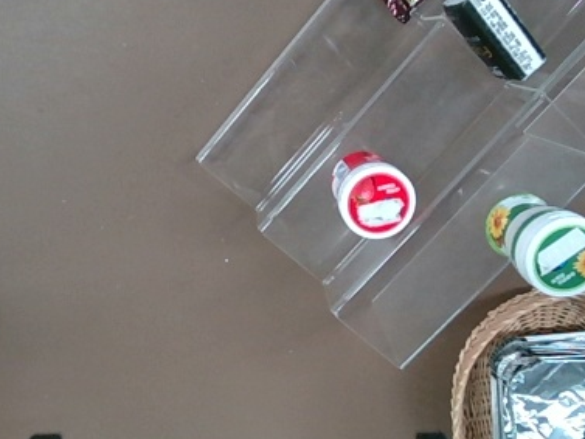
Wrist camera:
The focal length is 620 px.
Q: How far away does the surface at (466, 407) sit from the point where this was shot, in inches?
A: 25.9 inches
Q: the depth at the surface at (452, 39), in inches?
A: 22.6 inches
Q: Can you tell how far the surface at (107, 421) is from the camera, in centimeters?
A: 67.3 centimeters
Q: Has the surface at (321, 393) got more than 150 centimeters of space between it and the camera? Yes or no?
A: no
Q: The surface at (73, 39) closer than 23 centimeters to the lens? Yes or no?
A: no
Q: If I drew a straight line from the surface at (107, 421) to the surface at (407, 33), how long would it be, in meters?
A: 0.511 meters
